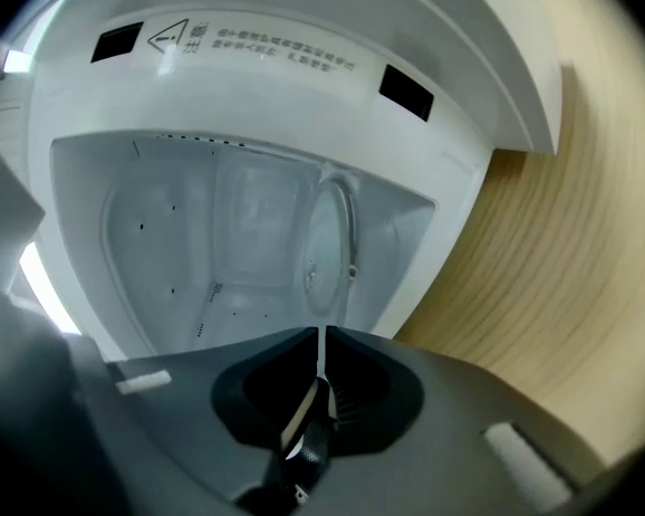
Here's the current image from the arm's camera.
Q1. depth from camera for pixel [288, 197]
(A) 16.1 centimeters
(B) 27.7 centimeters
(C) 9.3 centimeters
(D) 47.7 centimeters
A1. (B)

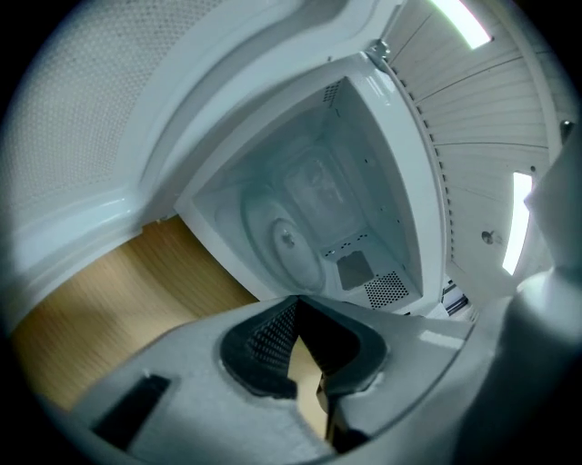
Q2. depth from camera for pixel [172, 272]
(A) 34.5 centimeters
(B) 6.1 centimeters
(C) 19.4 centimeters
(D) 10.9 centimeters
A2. (D)

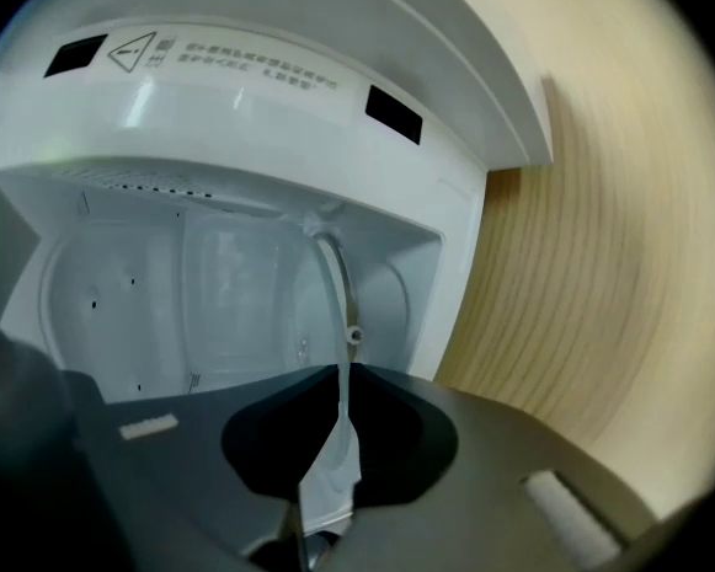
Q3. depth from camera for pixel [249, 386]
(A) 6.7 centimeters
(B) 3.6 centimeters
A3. (A)

